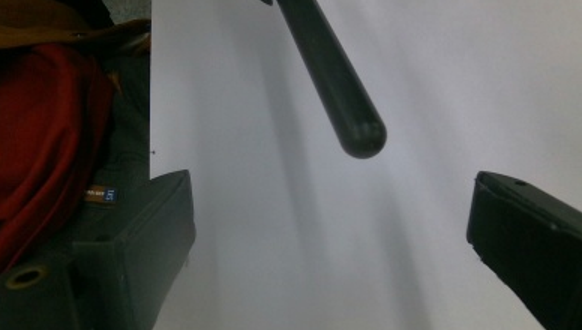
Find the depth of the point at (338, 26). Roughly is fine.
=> 19 centimeters
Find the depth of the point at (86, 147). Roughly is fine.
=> 24 centimeters
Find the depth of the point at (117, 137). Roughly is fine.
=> 27 centimeters
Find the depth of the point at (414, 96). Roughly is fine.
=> 17 centimeters
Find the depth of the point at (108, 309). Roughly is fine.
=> 6 centimeters
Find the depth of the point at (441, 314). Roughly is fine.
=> 14 centimeters
